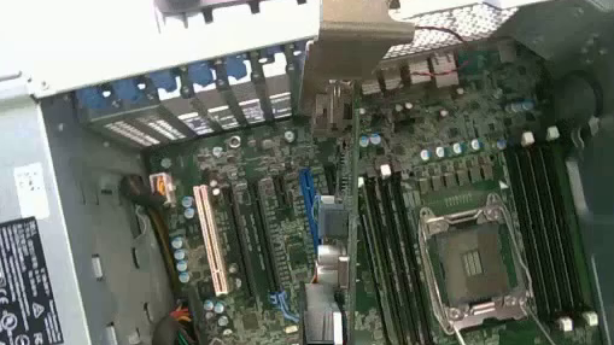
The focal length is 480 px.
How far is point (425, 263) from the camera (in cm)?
38.1
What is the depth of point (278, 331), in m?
0.380
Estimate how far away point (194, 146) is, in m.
0.381
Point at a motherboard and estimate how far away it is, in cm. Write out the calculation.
Pixel: (474, 298)
Endpoints: (202, 325), (575, 226)
Size in pixels = sqrt((575 - 202)^2 + (325 - 226)^2) = 386 px
Actual size ≈ 31.0 cm
Distance from the camera = focal length * actual size / size in pixels = 480 * 31.0 / 386 = 38.5 cm
